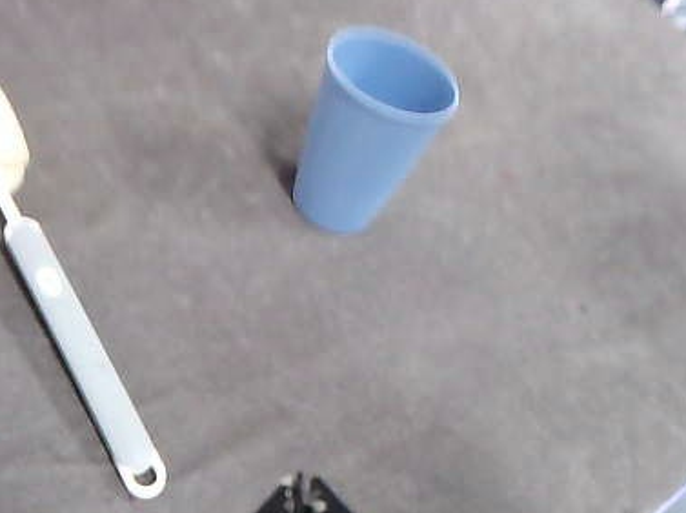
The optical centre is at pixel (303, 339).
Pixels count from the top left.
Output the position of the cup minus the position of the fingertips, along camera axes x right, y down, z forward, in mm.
(40, -135, 329)

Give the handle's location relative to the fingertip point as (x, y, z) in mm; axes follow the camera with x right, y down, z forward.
(-75, 34, 251)

